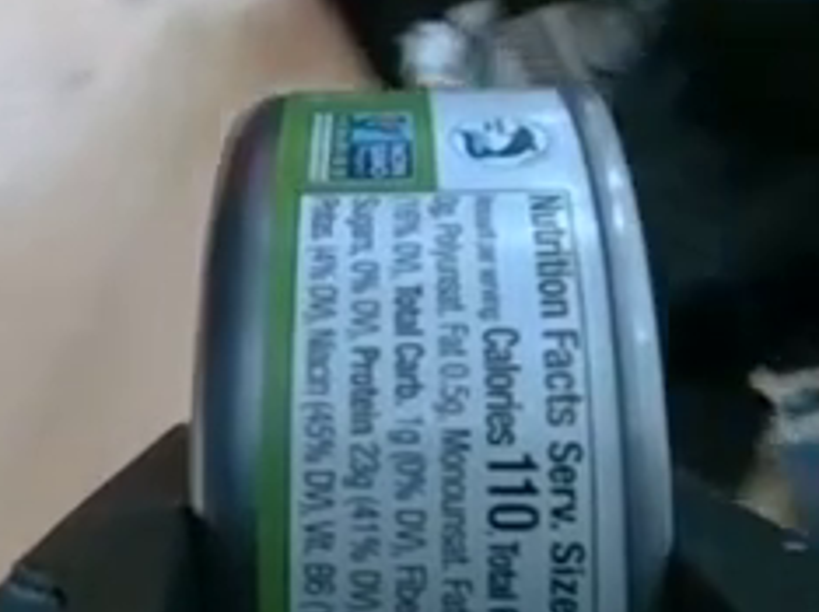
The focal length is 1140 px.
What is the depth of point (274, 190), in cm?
9.1
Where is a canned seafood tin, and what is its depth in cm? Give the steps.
Location: (428, 417)
Opposite edges: (201, 506), (670, 500)
Size in pixels = sqrt((670 - 201)^2 + (506 - 500)^2) = 469 px
Actual size: about 3.3 cm
Distance from the camera = focal length * actual size / size in pixels = 1140 * 3.3 / 469 = 8.0 cm
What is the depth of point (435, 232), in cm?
8.7
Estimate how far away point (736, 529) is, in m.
0.078
